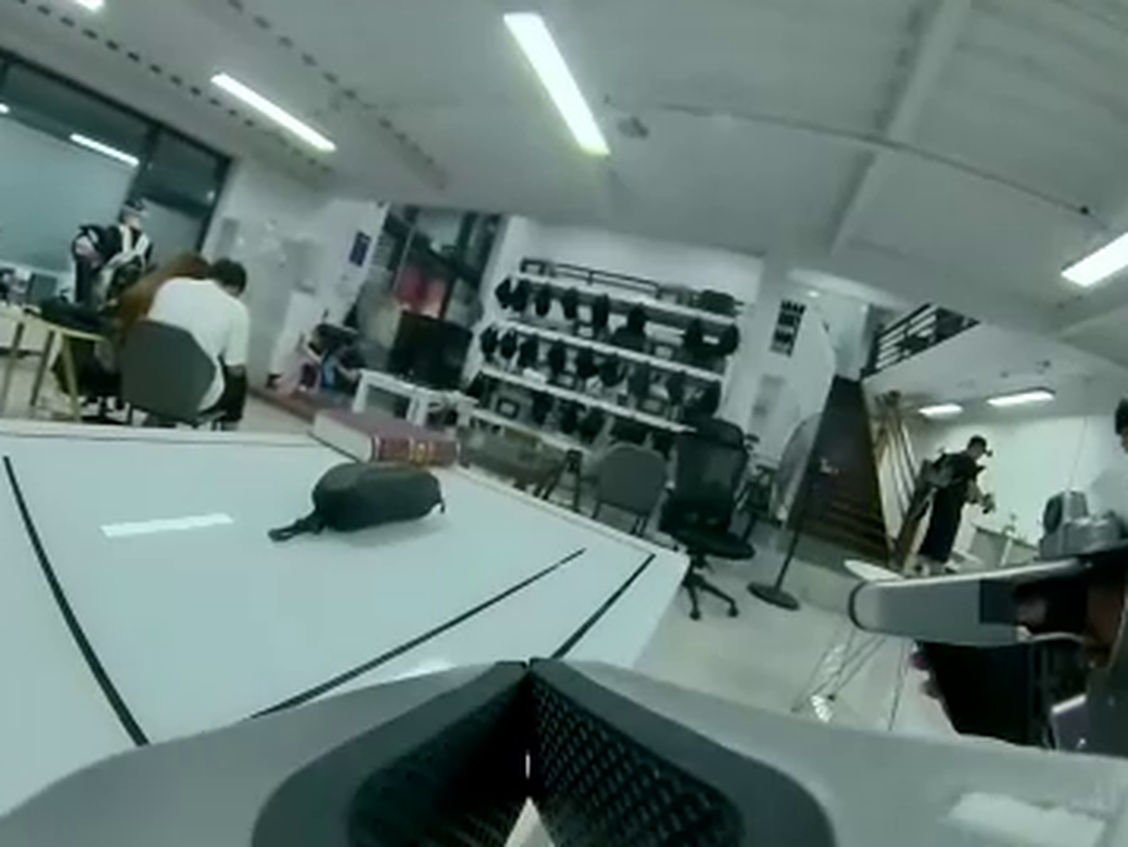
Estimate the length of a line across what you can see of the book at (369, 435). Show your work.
Real size ≈ 24.5 cm
Endpoints: (312, 430), (456, 445)
Size in the image = √((456 - 312)² + (445 - 430)²) = 145 px
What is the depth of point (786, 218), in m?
3.404
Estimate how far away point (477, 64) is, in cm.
267.4
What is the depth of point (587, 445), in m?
3.635
